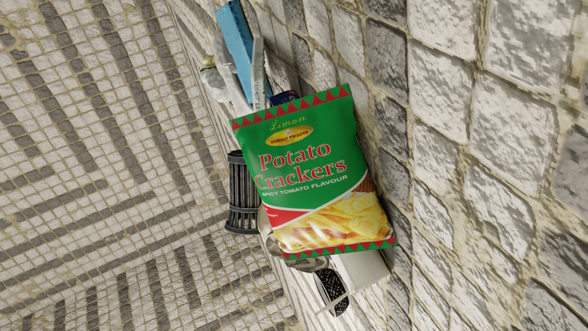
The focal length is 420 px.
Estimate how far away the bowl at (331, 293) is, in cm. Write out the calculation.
Edges: (326, 267), (337, 316)
Real span ≈ 12.4 cm
Apparent span = √((337 − 326)² + (316 − 267)²) = 50 px
Depth = focal length × real span ÷ apparent span = 420 × 12.4 ÷ 50 = 104.2 cm
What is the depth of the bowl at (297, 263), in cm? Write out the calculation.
Edges: (262, 238), (326, 267)
Real span ≈ 18.4 cm
Apparent span = √((326 − 262)² + (267 − 238)²) = 70 px
Depth = focal length × real span ÷ apparent span = 420 × 18.4 ÷ 70 = 110.4 cm
